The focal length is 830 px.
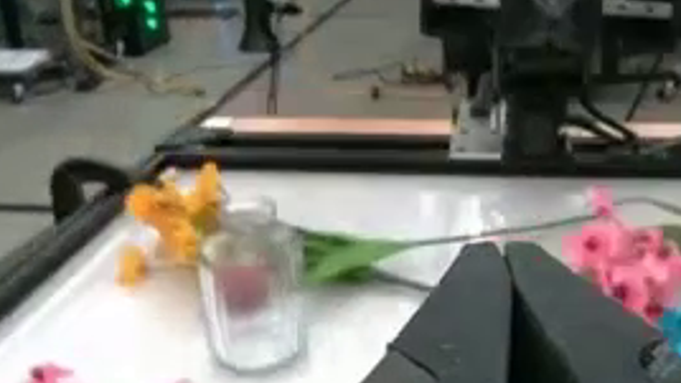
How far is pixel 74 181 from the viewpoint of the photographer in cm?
79.1

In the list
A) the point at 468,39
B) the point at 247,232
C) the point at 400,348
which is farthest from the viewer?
the point at 468,39

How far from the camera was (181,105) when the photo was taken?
14.253ft

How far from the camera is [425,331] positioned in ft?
0.260

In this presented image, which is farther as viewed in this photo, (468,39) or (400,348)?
(468,39)

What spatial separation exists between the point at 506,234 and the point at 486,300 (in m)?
0.589

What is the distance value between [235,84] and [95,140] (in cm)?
83.9

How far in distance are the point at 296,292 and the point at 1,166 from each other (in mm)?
3439

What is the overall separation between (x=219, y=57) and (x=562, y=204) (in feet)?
15.049

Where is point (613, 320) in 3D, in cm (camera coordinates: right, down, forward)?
(2.7, 1.3, 7.9)

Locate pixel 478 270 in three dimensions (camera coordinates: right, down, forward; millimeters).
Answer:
(16, 9, 96)

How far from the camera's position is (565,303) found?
8.5 centimetres

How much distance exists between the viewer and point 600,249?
500 millimetres

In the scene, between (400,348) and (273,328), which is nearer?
(400,348)

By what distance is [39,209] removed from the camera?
3.181 metres

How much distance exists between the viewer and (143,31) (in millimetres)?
5285

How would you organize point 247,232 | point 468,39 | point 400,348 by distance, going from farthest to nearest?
point 468,39 → point 247,232 → point 400,348

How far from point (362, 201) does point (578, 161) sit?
20.9 cm

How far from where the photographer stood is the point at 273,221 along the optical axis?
0.503 m

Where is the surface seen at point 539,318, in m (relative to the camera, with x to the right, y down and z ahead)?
(0.020, 0.013, 0.082)

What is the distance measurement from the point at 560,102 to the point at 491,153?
0.083 meters

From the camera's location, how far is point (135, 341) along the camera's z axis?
551 mm

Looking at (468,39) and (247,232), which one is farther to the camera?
(468,39)
